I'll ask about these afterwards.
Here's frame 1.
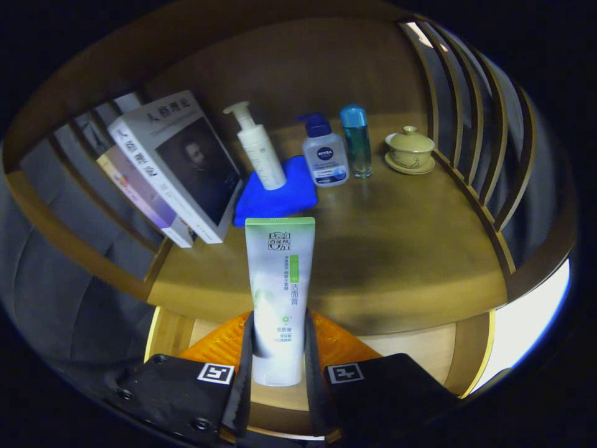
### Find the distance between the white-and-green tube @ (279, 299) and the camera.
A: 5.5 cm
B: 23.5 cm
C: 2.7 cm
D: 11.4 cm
D

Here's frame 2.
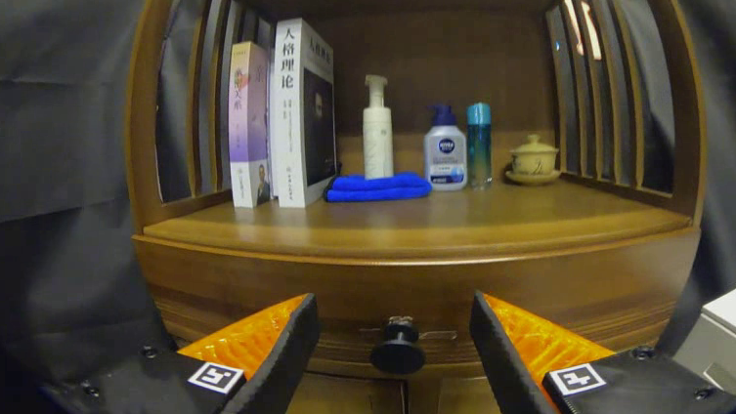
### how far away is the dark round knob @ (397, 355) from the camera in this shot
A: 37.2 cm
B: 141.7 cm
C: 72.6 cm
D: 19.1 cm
D

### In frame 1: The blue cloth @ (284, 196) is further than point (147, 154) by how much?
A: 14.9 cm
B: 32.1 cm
A

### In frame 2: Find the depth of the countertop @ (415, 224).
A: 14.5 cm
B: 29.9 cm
B

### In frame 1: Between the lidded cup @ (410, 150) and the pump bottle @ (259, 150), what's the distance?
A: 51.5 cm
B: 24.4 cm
B

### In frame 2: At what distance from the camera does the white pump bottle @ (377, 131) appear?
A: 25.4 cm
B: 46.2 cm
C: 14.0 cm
B

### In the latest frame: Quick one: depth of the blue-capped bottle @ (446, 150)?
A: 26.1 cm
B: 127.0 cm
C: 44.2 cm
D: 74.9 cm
C

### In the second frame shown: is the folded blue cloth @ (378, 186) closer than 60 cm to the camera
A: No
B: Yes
B

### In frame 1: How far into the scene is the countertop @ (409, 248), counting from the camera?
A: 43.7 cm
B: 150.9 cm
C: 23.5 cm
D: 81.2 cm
C

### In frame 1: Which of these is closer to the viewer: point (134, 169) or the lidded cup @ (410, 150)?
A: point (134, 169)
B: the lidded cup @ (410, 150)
A

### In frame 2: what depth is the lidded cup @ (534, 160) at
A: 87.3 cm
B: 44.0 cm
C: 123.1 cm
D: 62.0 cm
B

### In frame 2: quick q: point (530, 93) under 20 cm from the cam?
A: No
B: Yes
A

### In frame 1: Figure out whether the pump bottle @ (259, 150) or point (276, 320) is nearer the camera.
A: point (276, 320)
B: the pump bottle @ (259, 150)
A

